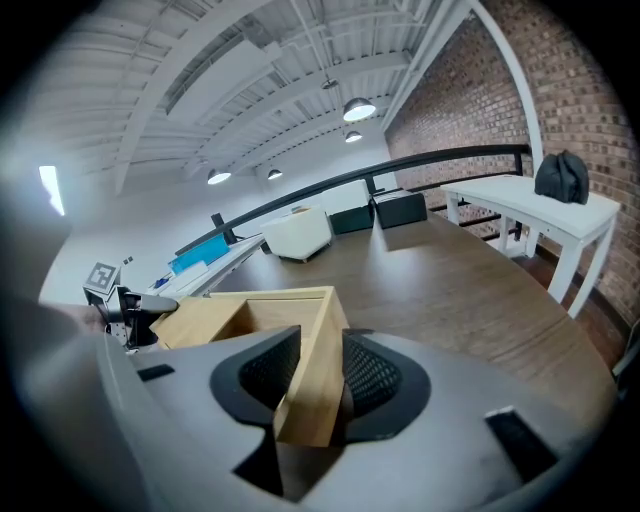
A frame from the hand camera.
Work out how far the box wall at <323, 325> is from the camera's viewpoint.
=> 11.2 centimeters
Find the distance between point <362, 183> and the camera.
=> 51.6 centimeters
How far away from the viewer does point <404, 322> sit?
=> 16.6 centimeters
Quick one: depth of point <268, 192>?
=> 567.5 centimeters
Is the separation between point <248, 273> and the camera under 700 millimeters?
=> yep
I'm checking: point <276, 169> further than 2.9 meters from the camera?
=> yep
